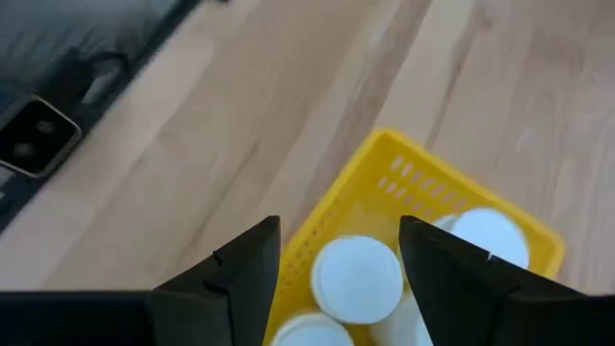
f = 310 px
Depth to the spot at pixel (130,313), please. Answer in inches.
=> 1.4 in
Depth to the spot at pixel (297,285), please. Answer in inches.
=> 6.7 in
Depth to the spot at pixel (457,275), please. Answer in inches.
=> 2.8 in
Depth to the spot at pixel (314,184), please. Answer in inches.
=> 8.7 in
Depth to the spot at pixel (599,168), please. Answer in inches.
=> 9.2 in
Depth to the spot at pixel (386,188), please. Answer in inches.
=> 8.2 in
